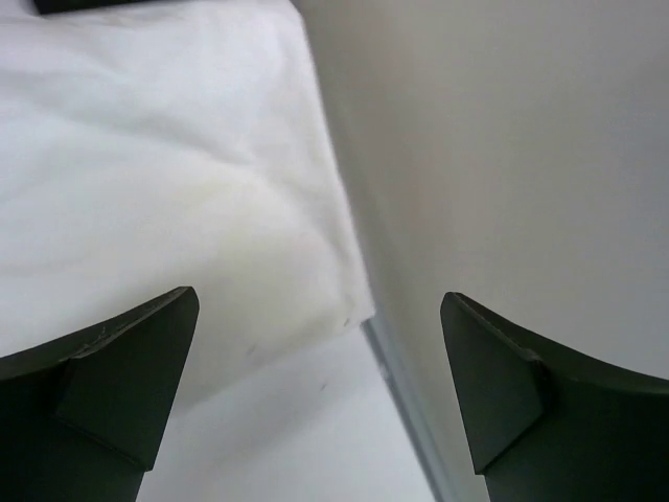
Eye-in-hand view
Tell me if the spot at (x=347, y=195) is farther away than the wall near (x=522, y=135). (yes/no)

Yes.

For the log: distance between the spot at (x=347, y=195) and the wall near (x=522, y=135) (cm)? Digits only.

14.2

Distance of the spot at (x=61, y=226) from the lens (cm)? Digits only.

22.6

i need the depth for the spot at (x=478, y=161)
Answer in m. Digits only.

0.236

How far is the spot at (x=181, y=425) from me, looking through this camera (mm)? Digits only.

252

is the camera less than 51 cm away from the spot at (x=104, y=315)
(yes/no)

Yes.

